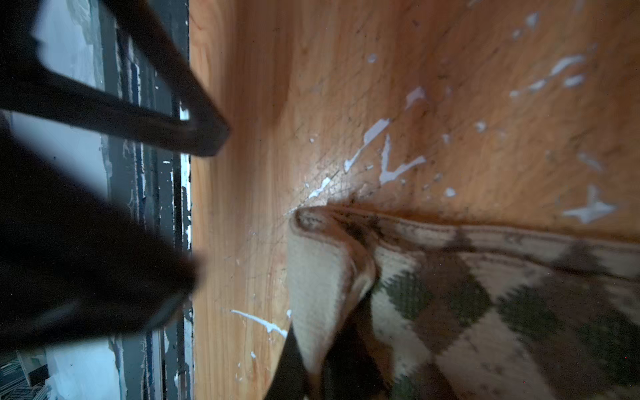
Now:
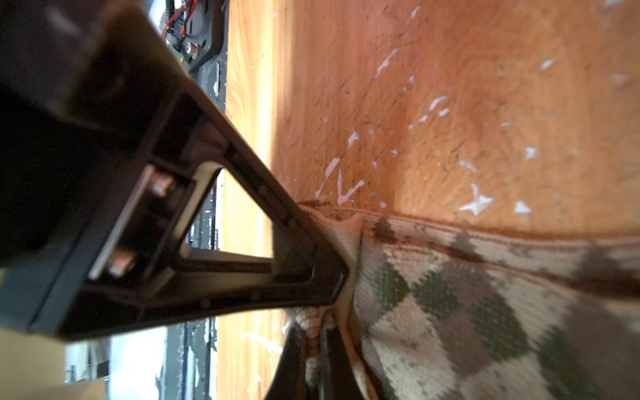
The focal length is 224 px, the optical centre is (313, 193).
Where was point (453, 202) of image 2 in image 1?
[556, 204]
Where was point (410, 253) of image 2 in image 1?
[496, 264]
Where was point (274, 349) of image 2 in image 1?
[275, 329]
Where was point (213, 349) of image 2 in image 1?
[187, 320]
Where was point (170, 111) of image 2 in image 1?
moved
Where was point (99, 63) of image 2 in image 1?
moved
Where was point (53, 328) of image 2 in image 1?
moved
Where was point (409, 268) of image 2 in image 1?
[494, 280]
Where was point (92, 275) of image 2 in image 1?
out of view
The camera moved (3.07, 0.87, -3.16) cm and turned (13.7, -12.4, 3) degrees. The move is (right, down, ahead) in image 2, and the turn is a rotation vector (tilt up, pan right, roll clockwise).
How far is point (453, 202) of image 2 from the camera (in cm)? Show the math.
In image 1: (556, 204)
Lens distortion: small
Corrected for the turn = (556, 204) rotated by (-13.7, 12.4, -3) degrees = (715, 254)
Disparity in x = 715 - 453 = 262 px
Pixels from centre = 715 - 313 = 402 px
Depth = (focal length * move right - pixels from centre * move ahead) / disparity = (224 * 3.07 - 402 * (-3.16)) / 262 = (687.68 - (-1270.32)) / 262 = 1958 / 262 = 7.5 cm
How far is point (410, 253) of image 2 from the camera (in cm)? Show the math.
In image 1: (496, 264)
Lens distortion: small
Corrected for the turn = (496, 264) rotated by (-13.7, 12.4, -3) degrees = (639, 344)
Disparity in x = 639 - 410 = 229 px
Pixels from centre = 639 - 313 = 326 px
Depth = (focal length * move right - pixels from centre * move ahead) / disparity = (224 * 3.07 - 326 * (-3.16)) / 229 = (687.68 - (-1030.16)) / 229 = 1717.84 / 229 = 7.5 cm
